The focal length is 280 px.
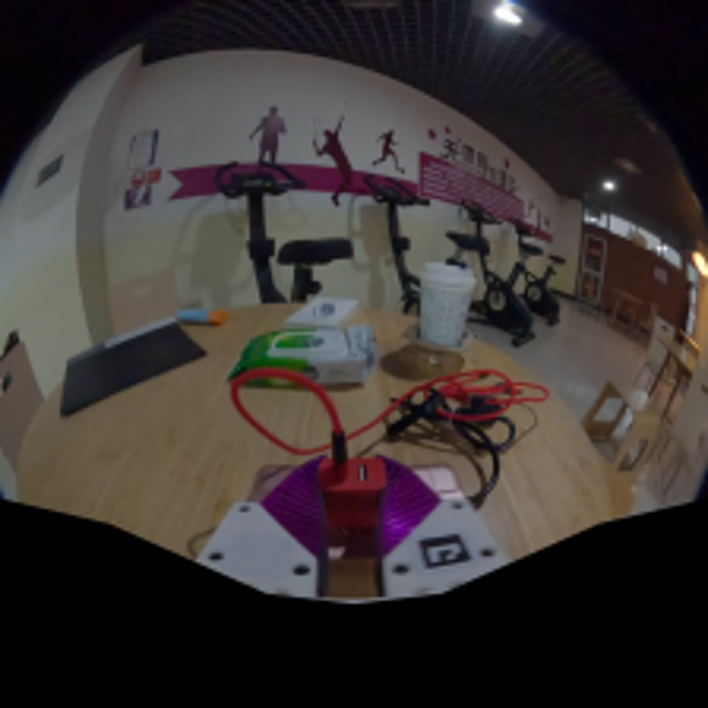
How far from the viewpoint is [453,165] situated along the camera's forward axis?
2.42m

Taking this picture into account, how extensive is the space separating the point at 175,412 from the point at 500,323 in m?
3.18

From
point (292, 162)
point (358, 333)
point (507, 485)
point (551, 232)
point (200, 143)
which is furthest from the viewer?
point (551, 232)

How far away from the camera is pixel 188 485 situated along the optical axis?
20.2cm

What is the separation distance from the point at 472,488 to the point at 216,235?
1941 millimetres

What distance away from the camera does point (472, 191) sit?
271.0 cm

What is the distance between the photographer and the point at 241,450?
0.26 m

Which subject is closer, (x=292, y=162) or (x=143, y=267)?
(x=143, y=267)

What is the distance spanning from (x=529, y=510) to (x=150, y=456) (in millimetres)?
385

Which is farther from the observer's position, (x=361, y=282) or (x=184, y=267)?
(x=361, y=282)

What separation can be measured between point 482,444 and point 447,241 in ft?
9.80

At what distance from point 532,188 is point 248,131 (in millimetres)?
4808

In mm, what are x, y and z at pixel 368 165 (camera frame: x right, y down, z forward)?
(119, -1586, 1954)

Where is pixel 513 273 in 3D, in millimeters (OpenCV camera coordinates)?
(1654, -825, 2441)

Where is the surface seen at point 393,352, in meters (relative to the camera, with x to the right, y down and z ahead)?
(0.068, -0.001, 0.475)

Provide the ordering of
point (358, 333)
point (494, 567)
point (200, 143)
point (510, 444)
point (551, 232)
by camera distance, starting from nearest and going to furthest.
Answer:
point (494, 567)
point (510, 444)
point (358, 333)
point (200, 143)
point (551, 232)

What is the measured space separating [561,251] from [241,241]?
6.88 m

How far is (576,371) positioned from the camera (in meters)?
2.07

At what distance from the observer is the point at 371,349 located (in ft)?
1.27

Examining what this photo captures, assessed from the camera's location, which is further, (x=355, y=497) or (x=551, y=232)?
(x=551, y=232)

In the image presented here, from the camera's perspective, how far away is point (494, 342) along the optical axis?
2.55 m

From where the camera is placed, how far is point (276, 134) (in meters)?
1.46

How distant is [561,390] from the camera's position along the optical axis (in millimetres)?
1774
